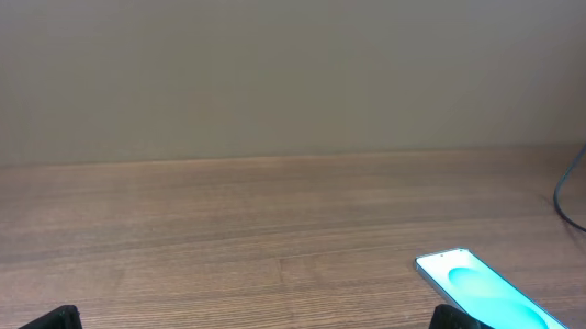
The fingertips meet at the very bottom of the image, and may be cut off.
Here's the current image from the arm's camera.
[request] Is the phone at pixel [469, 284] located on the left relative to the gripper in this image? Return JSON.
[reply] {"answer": false}
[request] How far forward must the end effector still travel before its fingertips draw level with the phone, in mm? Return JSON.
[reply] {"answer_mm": 204}
